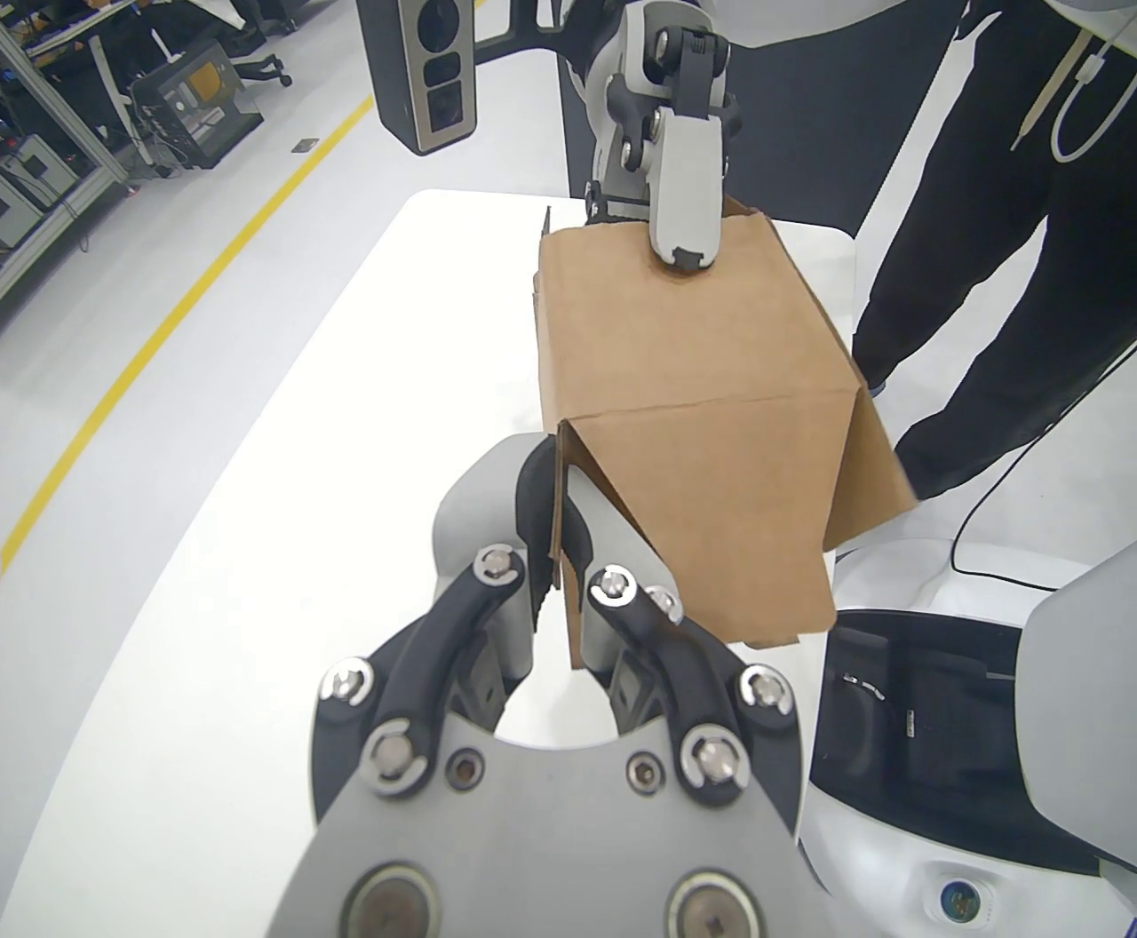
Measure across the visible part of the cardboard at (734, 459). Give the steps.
True size ~ 14.8 cm
Opposite edges: (597, 226), (831, 624)
Size in pixels = sqrt((831 - 597)**2 + (624 - 226)**2) = 462 px
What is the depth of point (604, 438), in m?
0.116
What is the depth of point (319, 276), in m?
1.579
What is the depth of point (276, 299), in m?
1.551
